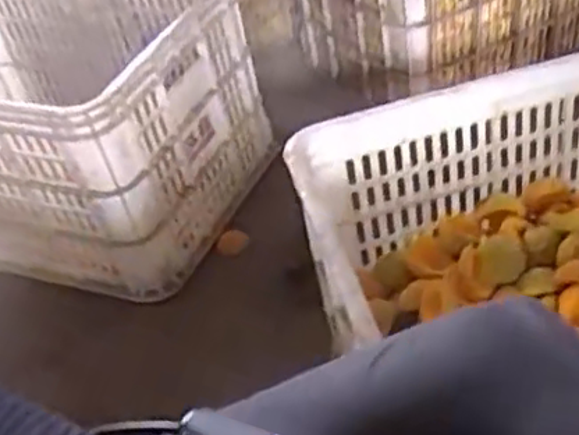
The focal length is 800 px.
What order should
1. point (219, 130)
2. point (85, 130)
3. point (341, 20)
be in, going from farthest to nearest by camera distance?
1. point (341, 20)
2. point (219, 130)
3. point (85, 130)

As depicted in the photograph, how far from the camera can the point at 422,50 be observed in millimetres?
1191

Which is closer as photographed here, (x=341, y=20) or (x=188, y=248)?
(x=188, y=248)

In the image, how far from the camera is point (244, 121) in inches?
44.89

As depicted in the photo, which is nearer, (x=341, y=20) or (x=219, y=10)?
(x=219, y=10)

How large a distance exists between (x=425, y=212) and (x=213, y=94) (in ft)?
1.190

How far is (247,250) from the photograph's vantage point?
1.105m

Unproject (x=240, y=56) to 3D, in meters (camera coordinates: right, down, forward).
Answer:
(-0.062, -0.213, 1.081)

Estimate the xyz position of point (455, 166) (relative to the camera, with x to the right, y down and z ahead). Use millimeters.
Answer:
(175, -53, 826)

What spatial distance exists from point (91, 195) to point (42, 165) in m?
0.061

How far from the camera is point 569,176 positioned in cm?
86.5

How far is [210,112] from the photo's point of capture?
1.062 m

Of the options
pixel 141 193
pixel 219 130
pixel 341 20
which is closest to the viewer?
pixel 141 193

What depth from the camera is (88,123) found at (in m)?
0.858

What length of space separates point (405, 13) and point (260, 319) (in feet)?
1.519

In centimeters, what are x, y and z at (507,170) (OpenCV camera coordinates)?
(23.6, -5.0, 84.2)

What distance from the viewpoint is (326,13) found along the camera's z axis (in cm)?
129.4

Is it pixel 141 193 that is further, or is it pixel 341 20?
pixel 341 20

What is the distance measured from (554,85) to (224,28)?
1.451ft

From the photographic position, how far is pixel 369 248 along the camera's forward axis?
0.861 m

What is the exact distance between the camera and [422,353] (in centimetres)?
39.9

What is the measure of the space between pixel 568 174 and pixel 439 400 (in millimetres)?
546

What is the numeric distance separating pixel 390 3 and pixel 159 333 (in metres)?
0.566
